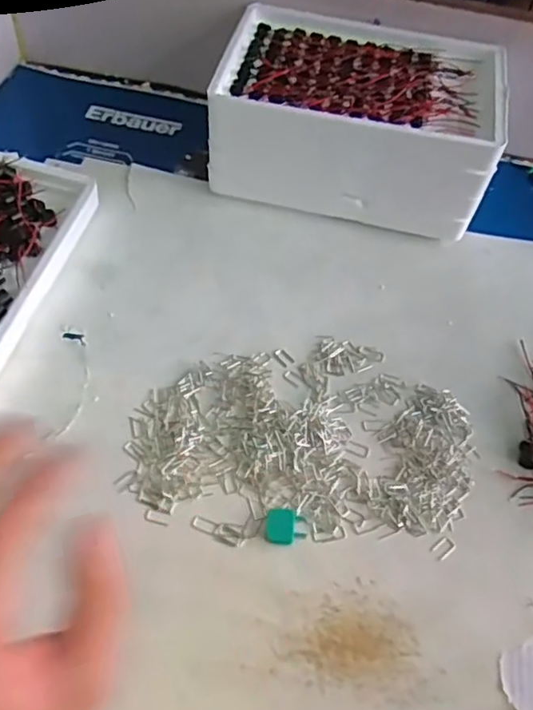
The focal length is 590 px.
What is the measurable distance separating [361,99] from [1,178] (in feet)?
1.010

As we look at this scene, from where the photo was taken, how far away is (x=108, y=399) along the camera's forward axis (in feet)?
1.393

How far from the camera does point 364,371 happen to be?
0.458 meters

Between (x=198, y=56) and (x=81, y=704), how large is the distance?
1.938 feet

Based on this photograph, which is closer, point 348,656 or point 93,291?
point 348,656

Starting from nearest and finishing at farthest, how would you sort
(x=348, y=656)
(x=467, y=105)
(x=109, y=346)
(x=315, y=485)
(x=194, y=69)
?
1. (x=348, y=656)
2. (x=315, y=485)
3. (x=109, y=346)
4. (x=467, y=105)
5. (x=194, y=69)

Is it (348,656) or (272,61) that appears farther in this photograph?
(272,61)

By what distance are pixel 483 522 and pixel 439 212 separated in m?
0.261

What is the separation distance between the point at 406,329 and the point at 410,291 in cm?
4.0

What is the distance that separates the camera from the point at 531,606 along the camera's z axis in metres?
0.367

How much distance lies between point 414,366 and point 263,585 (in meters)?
0.204

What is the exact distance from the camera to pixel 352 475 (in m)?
0.406

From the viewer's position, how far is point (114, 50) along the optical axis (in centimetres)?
63.3

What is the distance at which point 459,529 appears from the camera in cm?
39.0

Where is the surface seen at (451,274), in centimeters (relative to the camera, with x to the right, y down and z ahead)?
(16.0, -7.0, 51.6)

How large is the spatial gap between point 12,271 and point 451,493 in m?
0.360

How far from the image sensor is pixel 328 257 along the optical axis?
515 mm

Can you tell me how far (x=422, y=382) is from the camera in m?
0.455

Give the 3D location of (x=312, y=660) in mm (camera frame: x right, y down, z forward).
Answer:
(26, 176, 340)

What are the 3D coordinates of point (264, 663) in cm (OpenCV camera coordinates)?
(-0.1, 17.7, 33.8)

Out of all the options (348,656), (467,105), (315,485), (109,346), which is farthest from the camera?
(467,105)

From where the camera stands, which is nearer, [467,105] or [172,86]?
[467,105]

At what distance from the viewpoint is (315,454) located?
0.410m
